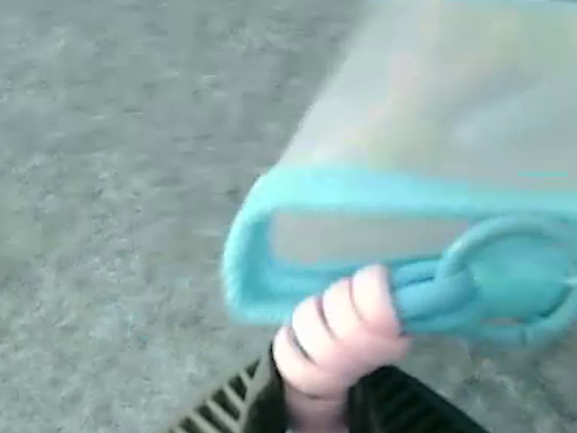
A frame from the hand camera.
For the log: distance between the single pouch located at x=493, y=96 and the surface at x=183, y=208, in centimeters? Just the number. 11.0
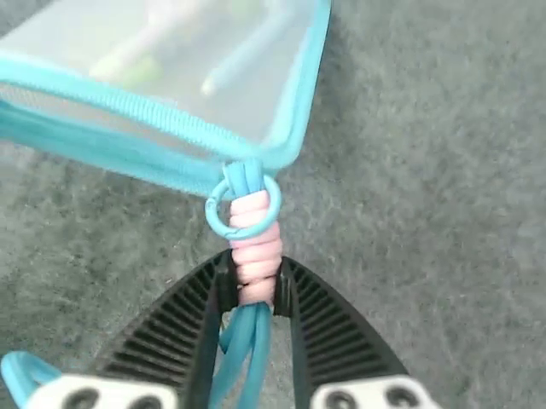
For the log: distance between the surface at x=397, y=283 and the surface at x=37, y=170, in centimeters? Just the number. 26.4
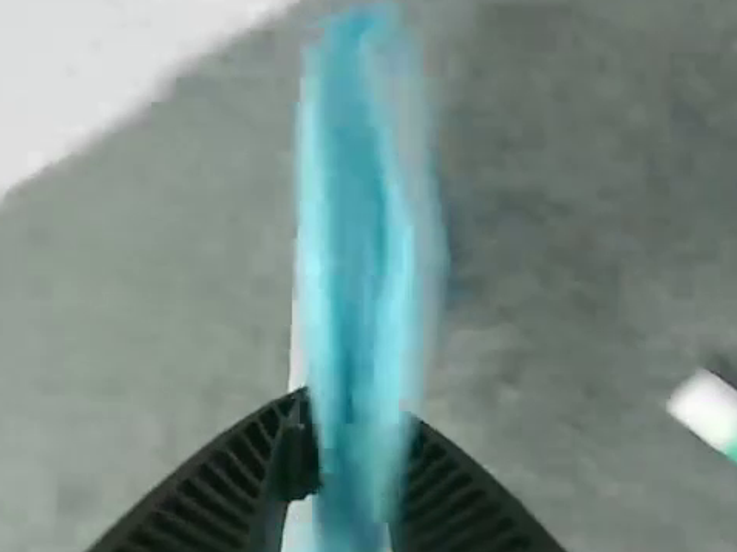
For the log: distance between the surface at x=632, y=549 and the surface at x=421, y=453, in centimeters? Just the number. 14.0
